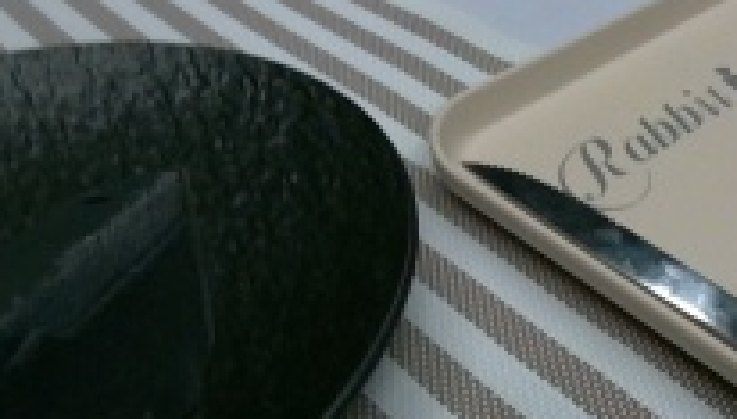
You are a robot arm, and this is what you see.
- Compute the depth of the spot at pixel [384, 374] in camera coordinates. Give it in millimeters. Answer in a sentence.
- From where the picture was taken, the spot at pixel [384, 374] is about 192 millimeters away.
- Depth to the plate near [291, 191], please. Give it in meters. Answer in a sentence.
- From the lens, the plate near [291, 191] is about 0.231 meters away.
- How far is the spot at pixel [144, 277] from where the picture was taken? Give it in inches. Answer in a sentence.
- From where the picture was taken, the spot at pixel [144, 277] is about 3.1 inches away.
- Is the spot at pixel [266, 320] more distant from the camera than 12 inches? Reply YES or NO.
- NO
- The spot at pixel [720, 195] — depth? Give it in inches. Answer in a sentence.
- Along the camera's viewing axis, the spot at pixel [720, 195] is 9.0 inches out.
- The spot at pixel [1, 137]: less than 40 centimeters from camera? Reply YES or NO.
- YES
